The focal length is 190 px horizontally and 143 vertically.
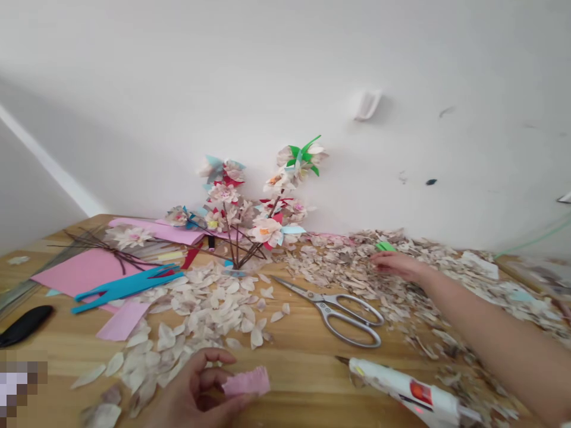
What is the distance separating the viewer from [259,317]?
317mm

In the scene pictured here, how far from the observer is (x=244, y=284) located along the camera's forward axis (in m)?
0.371

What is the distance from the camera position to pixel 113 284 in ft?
1.015

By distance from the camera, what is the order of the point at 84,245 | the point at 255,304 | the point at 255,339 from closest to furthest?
the point at 255,339, the point at 255,304, the point at 84,245

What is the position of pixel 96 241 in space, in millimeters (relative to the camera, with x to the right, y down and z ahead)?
(-439, 84, 423)

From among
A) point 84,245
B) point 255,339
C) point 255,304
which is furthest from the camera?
point 84,245

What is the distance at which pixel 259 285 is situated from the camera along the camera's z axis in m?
0.375

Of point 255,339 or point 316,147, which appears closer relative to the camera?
point 255,339

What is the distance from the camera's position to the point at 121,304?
0.974ft

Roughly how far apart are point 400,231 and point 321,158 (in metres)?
0.407

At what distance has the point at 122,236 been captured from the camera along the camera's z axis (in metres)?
0.386

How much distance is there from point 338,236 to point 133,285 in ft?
1.664

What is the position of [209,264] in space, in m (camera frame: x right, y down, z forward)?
(-0.168, 0.148, 0.411)

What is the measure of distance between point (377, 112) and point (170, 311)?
612 millimetres

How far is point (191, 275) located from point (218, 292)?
0.247 ft

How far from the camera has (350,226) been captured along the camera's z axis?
0.587m

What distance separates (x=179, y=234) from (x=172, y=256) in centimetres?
8.0

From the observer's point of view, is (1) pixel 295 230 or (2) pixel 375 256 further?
(2) pixel 375 256

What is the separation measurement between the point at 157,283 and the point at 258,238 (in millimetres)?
212

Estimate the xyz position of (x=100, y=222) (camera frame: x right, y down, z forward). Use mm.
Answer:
(-517, 31, 508)

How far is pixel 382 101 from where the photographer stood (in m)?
0.368

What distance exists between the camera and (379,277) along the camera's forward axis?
0.448m
